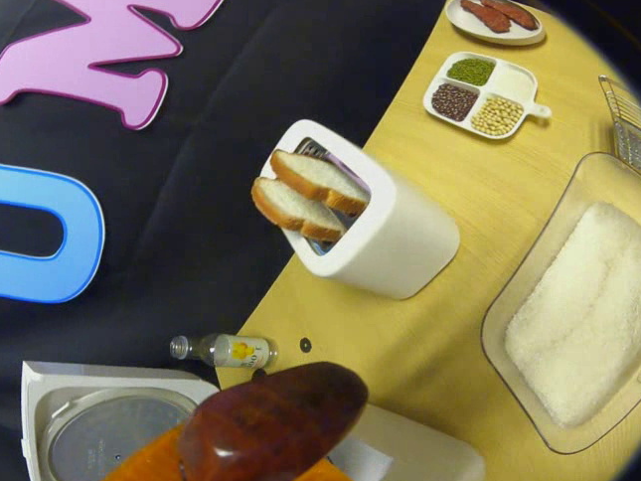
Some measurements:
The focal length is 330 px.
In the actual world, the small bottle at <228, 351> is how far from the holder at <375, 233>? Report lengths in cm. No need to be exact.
36 cm

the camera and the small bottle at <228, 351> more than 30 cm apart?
Yes

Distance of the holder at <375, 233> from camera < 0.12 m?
No

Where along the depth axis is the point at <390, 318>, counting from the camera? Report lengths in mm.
415 mm

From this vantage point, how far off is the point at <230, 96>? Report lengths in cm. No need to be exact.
45 cm

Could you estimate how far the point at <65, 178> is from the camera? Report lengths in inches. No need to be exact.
14 in

